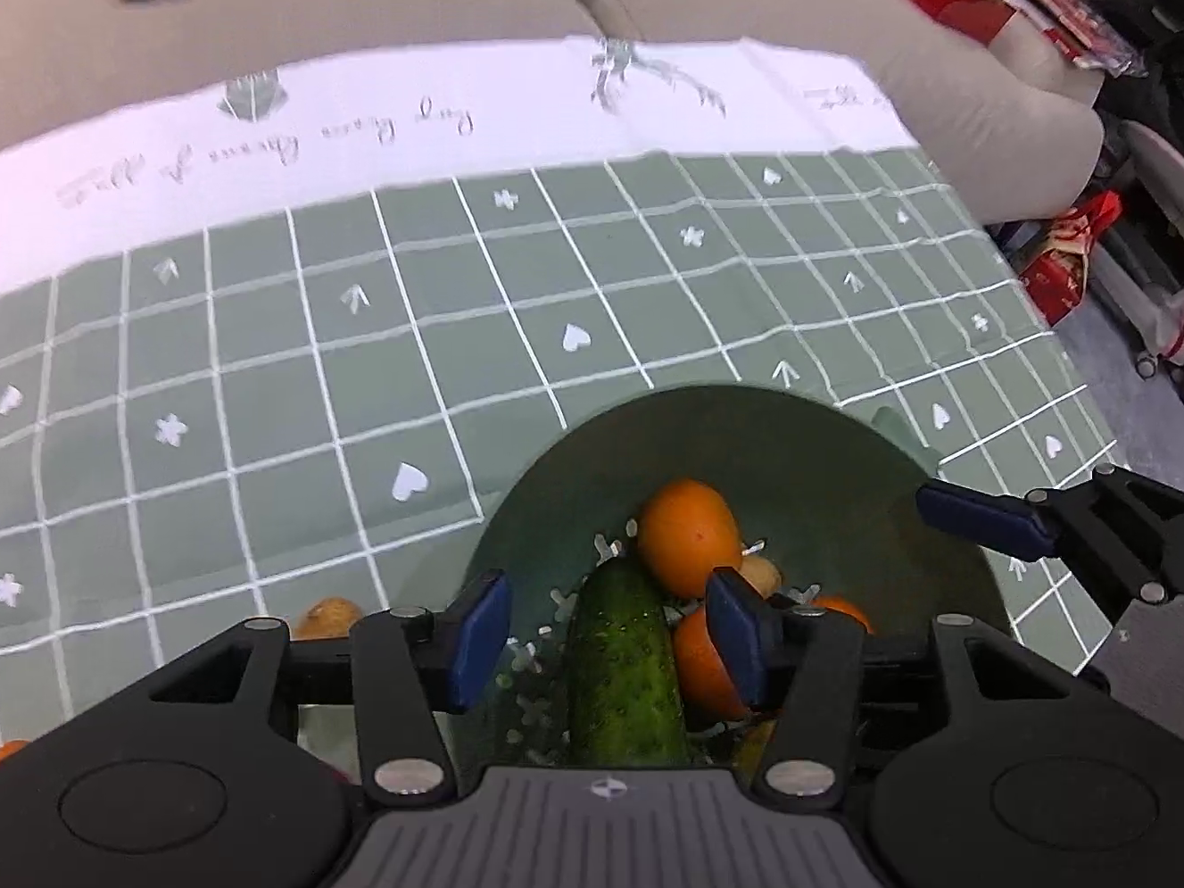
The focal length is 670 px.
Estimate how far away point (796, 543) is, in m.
0.262
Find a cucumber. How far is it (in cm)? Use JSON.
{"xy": [626, 709], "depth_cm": 18.1}
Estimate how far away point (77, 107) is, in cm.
31.6
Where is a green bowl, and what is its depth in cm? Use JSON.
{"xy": [815, 483], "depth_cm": 24.5}
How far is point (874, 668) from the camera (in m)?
0.090
